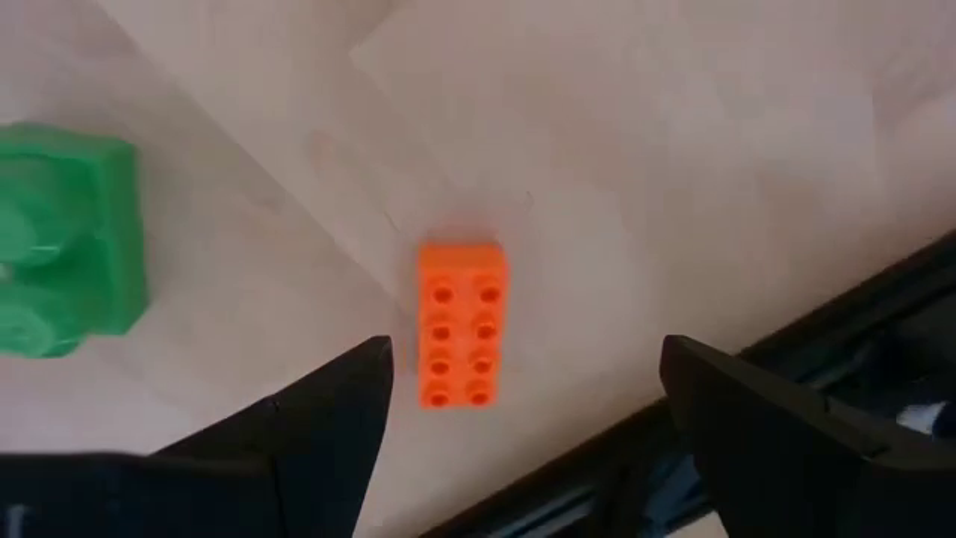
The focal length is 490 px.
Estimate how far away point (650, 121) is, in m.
0.173
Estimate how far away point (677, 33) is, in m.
0.160
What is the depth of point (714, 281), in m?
0.210
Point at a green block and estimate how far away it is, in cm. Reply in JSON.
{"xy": [63, 239], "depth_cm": 13.6}
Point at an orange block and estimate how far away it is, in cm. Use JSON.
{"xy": [462, 325], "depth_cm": 17.6}
